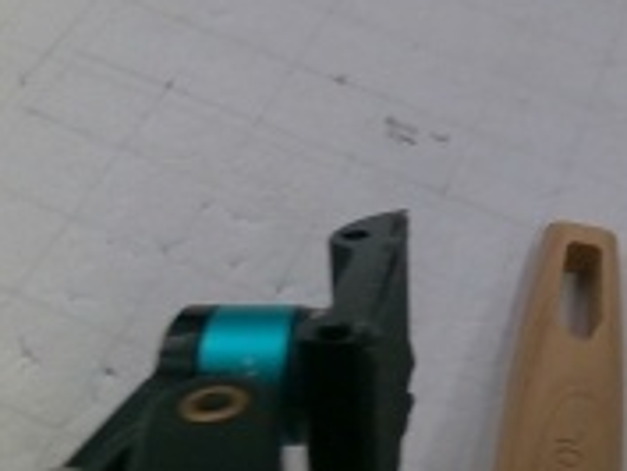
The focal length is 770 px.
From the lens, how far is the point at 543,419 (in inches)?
5.07

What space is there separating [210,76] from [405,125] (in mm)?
48

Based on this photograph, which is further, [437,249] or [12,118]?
[12,118]

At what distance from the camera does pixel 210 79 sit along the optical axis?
0.190 m

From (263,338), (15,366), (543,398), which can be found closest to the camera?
(263,338)

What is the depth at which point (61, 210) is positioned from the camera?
174 mm

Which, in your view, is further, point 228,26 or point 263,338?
point 228,26

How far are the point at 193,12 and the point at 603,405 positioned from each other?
0.138 metres

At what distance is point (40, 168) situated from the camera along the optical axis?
17.9 centimetres

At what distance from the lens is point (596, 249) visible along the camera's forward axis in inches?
5.90

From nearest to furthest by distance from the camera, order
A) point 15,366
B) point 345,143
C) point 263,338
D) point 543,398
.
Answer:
point 263,338, point 543,398, point 15,366, point 345,143

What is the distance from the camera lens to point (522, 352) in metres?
0.140

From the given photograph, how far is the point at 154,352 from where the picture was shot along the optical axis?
0.157 meters

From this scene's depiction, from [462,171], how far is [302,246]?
0.133 feet

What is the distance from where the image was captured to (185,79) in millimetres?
190

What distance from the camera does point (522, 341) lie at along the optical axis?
0.466 feet

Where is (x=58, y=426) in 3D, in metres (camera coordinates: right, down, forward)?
(-0.046, 0.035, 0.151)

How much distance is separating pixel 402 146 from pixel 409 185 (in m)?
0.011

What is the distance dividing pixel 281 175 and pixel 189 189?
0.020 metres

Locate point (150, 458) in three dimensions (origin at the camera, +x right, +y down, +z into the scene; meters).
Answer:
(-0.013, 0.018, 0.066)

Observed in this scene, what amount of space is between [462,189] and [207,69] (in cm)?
6.8

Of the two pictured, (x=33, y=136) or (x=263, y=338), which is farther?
(x=33, y=136)

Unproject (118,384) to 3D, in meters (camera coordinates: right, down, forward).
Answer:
(-0.036, 0.028, 0.154)
